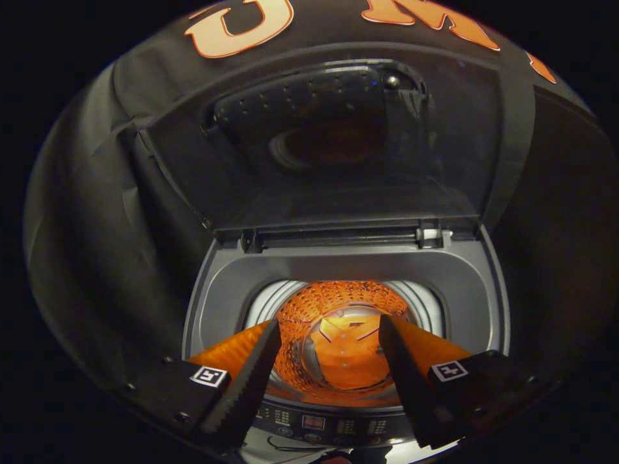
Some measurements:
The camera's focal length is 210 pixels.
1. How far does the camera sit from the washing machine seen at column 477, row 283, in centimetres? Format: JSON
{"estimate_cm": 16.0}
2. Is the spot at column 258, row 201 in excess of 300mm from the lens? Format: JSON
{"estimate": false}
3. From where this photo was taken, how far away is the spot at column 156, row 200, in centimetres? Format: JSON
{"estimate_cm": 55.0}
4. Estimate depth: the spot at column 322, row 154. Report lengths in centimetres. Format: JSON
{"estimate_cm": 17.2}
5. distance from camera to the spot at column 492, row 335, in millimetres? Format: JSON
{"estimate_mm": 115}
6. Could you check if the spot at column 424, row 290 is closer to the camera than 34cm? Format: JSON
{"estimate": true}
